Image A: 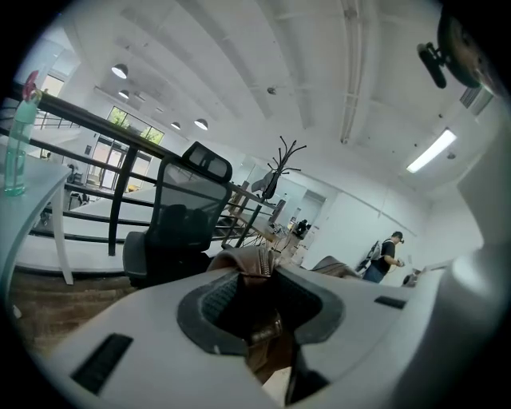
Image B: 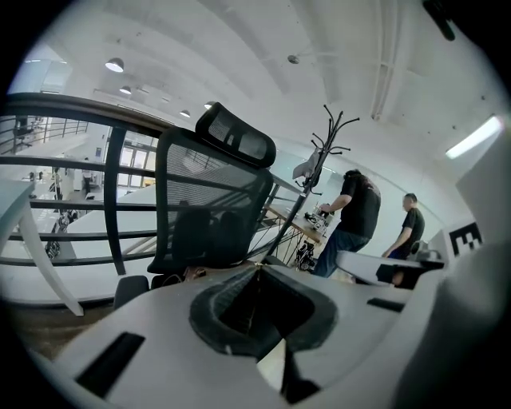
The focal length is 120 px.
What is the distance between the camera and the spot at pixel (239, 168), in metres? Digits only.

0.48

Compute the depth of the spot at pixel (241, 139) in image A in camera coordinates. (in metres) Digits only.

3.97

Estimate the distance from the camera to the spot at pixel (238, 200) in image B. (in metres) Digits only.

0.52

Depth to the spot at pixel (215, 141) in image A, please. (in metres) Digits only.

4.47

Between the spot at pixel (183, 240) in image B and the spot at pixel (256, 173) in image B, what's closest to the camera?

spot at pixel (183, 240) in image B

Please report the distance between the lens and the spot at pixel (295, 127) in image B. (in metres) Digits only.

2.82

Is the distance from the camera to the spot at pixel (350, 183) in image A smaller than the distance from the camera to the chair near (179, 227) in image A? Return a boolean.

false

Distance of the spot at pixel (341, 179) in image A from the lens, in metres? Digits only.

2.52

